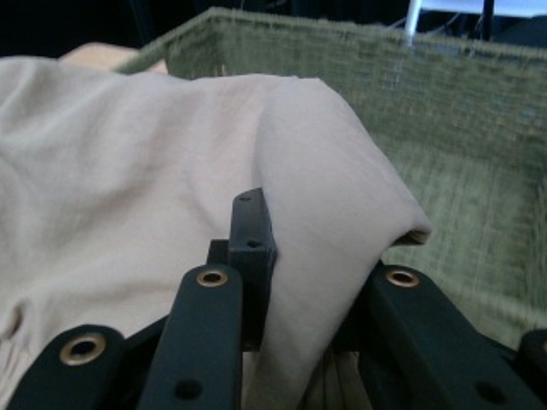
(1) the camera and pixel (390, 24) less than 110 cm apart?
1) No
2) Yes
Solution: 1
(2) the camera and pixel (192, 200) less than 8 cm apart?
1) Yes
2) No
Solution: 2
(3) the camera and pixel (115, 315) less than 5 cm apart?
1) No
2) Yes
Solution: 1
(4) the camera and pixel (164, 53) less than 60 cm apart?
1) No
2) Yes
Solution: 2
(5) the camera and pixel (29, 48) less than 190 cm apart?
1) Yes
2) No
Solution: 1
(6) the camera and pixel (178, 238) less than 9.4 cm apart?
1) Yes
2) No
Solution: 2
